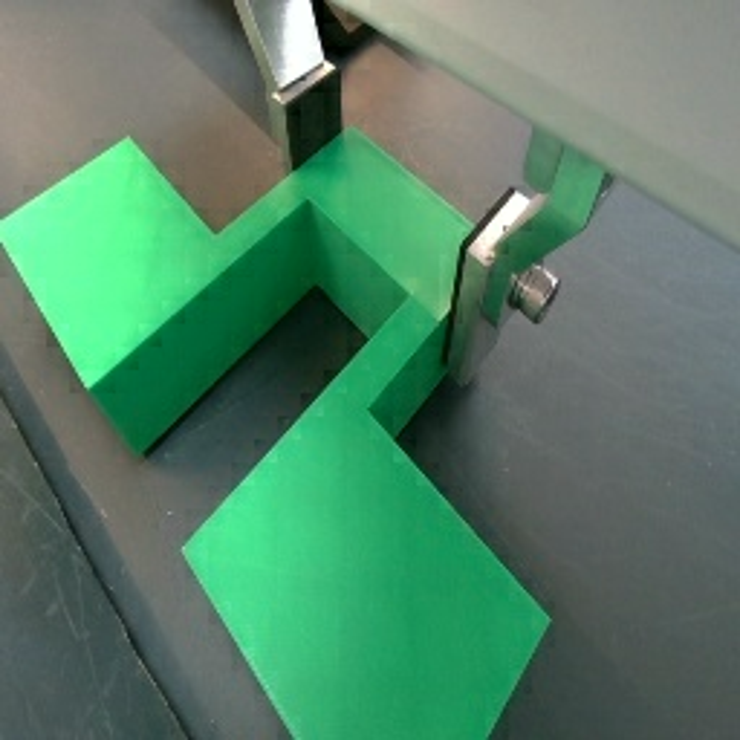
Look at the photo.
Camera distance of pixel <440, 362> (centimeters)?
14.7 cm, roughly.
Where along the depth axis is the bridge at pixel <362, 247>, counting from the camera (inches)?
It's 5.6 in away.
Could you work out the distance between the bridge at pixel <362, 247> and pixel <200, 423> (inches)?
Estimated: 2.6 in.
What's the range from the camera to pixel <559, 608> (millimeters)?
Somewhere near 121 mm.
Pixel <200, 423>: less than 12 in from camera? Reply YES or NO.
YES
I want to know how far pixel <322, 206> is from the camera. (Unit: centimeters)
Pixel <322, 206> sits about 15.0 cm away.
